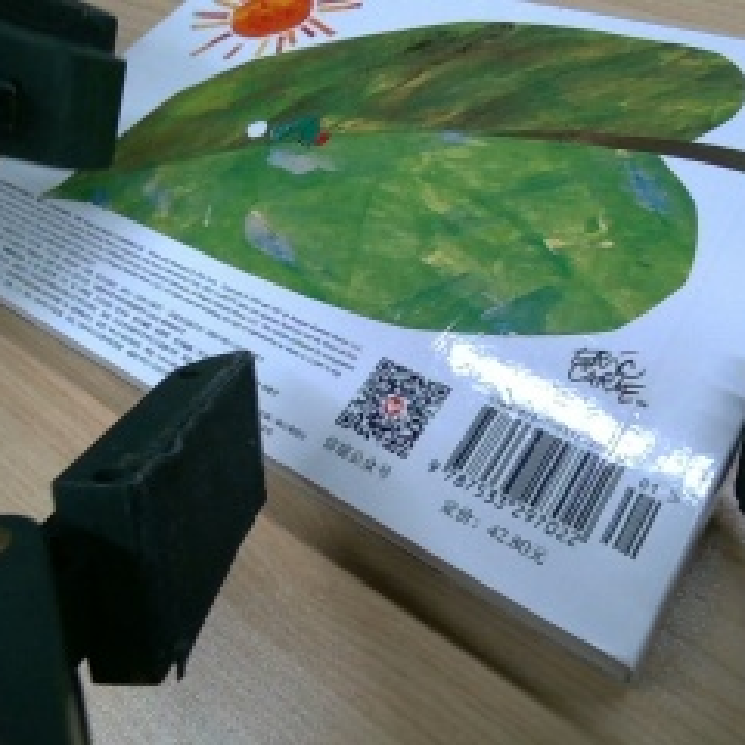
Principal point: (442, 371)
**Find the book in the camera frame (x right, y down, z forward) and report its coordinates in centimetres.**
0.7, -3.0, 12.4

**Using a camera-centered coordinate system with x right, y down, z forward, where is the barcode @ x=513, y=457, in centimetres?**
1.0, 1.2, 9.4

